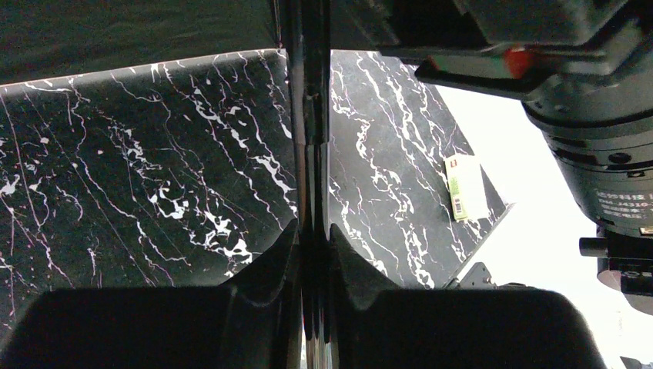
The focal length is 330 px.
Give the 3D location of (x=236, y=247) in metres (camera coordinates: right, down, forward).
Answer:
(-0.101, 0.072, 0.402)

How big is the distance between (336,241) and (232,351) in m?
0.08

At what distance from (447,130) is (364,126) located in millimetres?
197

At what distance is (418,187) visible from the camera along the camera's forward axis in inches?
22.32

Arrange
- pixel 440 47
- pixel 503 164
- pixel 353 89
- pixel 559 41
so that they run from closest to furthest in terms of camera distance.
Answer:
pixel 559 41 < pixel 440 47 < pixel 353 89 < pixel 503 164

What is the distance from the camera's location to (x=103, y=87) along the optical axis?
0.37 m

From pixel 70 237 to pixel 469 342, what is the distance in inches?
15.65

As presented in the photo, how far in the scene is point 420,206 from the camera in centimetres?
56.0

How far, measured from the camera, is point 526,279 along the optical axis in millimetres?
648

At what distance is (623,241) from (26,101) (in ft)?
1.61

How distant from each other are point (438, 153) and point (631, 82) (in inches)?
21.12

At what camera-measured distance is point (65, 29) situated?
35.4 cm

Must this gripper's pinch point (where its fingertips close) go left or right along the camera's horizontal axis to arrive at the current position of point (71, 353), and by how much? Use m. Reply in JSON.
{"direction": "left", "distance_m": 0.020}

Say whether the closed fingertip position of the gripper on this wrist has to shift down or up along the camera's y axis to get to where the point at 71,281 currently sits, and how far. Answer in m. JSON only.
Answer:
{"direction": "down", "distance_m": 0.074}

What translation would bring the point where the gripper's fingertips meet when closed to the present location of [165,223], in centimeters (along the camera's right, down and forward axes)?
(-17.1, 2.2, 22.1)

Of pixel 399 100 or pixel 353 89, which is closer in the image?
pixel 353 89

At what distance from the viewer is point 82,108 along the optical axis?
0.36 m

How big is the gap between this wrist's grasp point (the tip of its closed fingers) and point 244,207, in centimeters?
28.4

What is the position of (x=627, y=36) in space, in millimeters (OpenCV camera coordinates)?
(59, -29, 63)

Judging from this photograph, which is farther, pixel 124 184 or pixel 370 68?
pixel 370 68

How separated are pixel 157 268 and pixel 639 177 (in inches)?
15.23

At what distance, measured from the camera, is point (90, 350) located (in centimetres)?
3.0

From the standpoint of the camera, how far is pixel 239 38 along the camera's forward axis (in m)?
0.46

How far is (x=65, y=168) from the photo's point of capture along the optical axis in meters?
0.34

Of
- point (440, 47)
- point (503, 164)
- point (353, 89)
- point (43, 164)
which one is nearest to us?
point (440, 47)

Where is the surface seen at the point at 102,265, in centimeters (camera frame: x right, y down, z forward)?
(-22.2, 7.9, 33.4)

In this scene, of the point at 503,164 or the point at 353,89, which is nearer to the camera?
the point at 353,89
